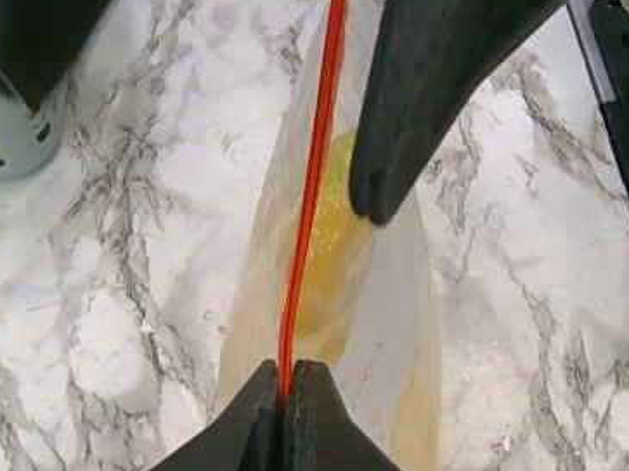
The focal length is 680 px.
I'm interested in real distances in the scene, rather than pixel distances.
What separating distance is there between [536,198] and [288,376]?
0.347 metres

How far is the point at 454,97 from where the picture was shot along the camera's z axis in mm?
97

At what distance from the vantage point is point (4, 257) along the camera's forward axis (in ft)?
1.398

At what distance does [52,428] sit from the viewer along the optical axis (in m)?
0.375

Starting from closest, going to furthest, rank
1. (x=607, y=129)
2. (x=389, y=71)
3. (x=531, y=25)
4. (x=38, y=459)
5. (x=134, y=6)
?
(x=389, y=71) < (x=531, y=25) < (x=38, y=459) < (x=607, y=129) < (x=134, y=6)

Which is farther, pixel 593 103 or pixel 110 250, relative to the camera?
pixel 593 103

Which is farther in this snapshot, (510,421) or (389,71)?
(510,421)

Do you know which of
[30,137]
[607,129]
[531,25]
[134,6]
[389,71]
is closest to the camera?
[389,71]

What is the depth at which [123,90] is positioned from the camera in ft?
1.594

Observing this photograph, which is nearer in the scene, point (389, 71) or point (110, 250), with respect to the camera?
point (389, 71)

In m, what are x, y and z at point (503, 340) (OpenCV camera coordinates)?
(0.111, 0.062, 0.395)

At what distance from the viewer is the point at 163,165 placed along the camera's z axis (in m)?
0.456

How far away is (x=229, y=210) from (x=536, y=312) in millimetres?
201

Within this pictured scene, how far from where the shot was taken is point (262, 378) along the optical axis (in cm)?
12.8

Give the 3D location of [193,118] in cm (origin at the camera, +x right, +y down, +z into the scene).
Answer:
(-8.3, -7.9, 47.4)

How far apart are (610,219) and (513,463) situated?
6.77 inches

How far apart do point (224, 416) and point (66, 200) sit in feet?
1.221

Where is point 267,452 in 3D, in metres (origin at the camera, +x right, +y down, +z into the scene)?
(-0.007, 0.031, 0.096)

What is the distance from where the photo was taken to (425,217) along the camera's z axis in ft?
1.427

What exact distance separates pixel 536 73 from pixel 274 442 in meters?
0.443

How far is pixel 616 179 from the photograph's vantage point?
0.446 meters

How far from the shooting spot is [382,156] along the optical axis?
0.085 m

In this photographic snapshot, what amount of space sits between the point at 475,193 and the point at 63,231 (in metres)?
0.265
